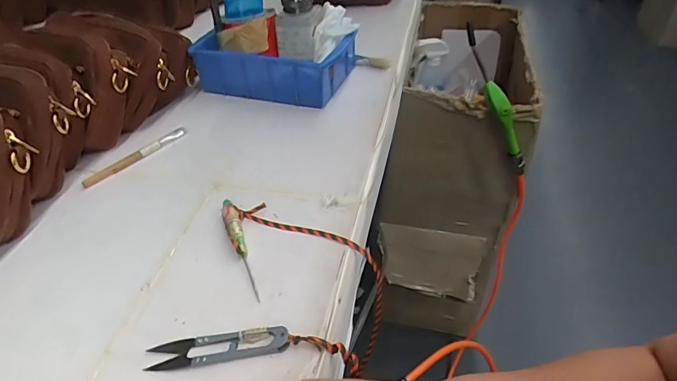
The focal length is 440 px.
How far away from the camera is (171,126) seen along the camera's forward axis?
1.850 ft

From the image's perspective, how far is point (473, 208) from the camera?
863 millimetres

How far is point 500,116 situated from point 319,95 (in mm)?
304

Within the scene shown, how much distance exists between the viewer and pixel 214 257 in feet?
1.266

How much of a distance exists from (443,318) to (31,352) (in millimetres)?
958

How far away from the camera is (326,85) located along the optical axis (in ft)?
1.814

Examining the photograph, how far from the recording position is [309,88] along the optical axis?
1.803 feet

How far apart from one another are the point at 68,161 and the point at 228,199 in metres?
0.194

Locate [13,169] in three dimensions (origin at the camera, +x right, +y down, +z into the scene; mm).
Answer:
(-287, -19, 392)

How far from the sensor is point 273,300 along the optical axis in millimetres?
357

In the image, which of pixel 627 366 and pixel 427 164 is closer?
pixel 627 366

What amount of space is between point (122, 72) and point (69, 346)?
11.92 inches

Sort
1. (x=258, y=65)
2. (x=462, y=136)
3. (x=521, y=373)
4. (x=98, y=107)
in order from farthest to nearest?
(x=462, y=136), (x=258, y=65), (x=98, y=107), (x=521, y=373)

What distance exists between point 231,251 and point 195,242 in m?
0.039

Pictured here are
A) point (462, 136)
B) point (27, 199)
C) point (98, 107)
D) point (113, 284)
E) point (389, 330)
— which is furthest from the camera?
point (389, 330)

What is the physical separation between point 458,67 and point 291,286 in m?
0.839

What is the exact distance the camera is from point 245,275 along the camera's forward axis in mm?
374

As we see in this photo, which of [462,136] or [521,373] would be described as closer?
[521,373]

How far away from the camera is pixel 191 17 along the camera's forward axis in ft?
2.681

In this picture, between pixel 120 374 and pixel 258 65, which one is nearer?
pixel 120 374

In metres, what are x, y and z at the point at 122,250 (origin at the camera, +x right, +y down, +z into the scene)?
(-0.201, 0.056, 0.414)

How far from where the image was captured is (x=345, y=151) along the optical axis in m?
0.572

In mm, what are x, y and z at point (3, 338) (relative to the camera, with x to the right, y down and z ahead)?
(-259, 114, 343)
